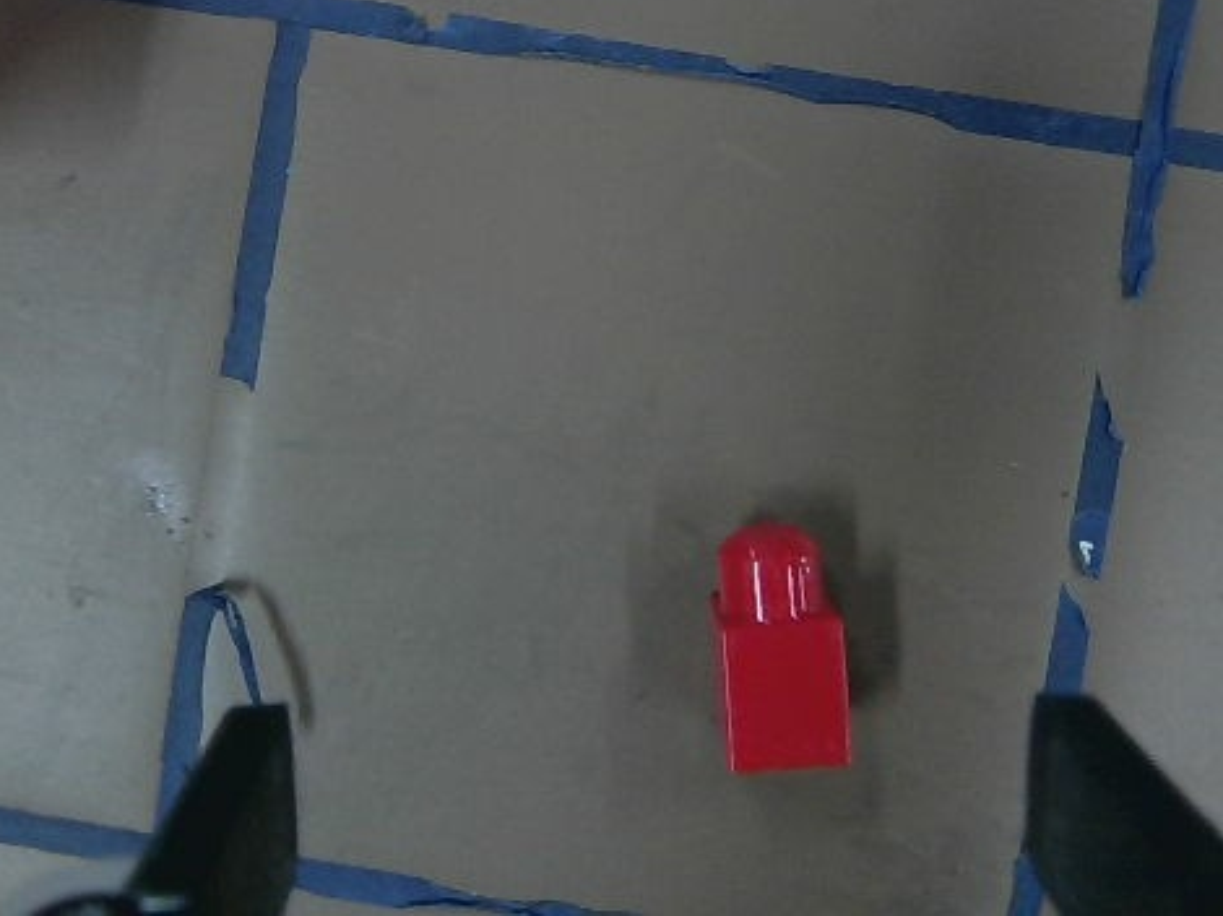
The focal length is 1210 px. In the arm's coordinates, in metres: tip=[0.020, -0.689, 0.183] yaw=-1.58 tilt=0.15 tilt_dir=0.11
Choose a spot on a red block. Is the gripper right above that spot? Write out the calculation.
Red block: at (781, 670)
Spot straight below the gripper: (623, 523)
Error right in the image ~ 0.038 m
Error up in the image ~ -0.033 m
Image right, in the arm's axes = (cos(yaw), sin(yaw)) = (cos(-1.58), sin(-1.58)) = (-0.009, -1.000)
Image up, in the arm's axes = (-sin(yaw), cos(yaw)) = (1.000, -0.009)
Move = error right * image right + error up * image up = 0.038 * (-0.009, -1.000) + (-0.033) * (1.000, -0.009) = (-0.033, -0.038) m
Target = tip + move = (0.020, -0.689) + (-0.033, -0.038) = (-0.013, -0.727) m
Distance to move = sqrt((-0.033)**2 + (-0.038)**2) = 0.050 m
Lined up (within 0.02 m)? 0.050 >= 0.02, so no
